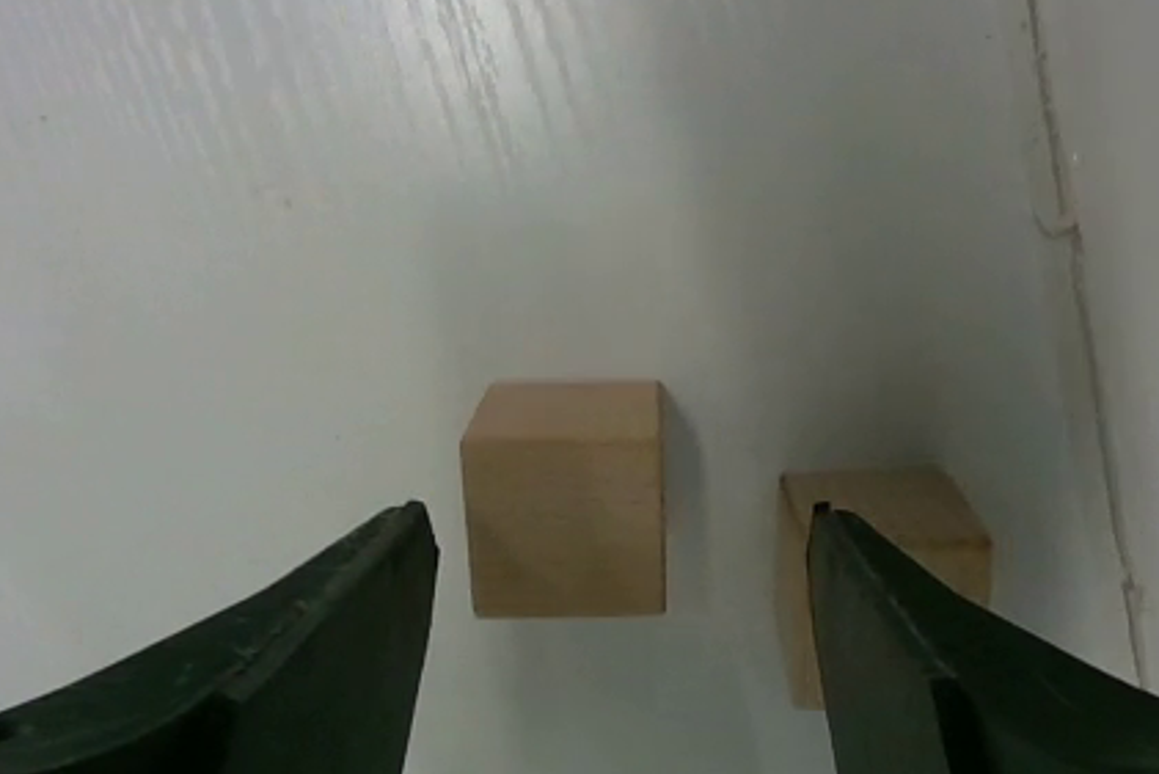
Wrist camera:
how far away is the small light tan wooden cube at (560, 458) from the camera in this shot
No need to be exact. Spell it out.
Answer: Sixteen centimetres
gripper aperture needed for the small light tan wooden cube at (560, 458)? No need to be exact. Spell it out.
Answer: Three centimetres
